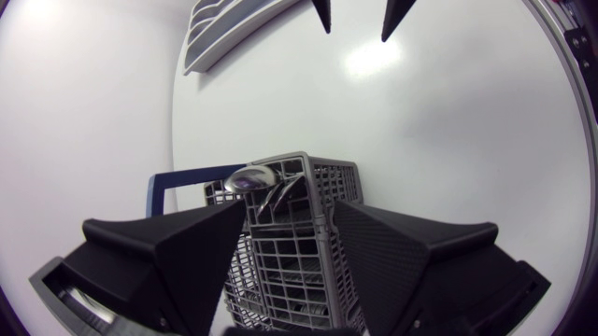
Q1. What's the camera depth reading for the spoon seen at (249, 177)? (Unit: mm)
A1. about 155 mm

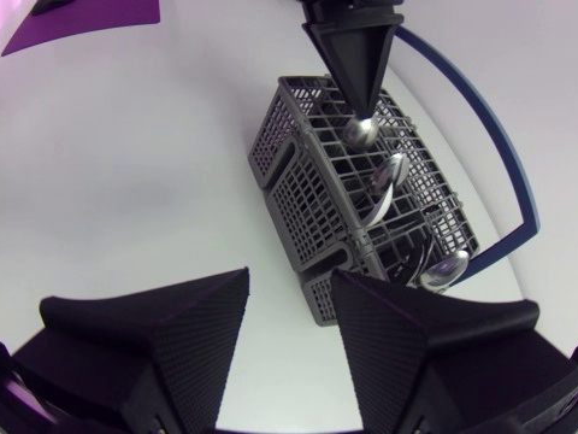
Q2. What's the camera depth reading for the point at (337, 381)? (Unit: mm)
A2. about 240 mm

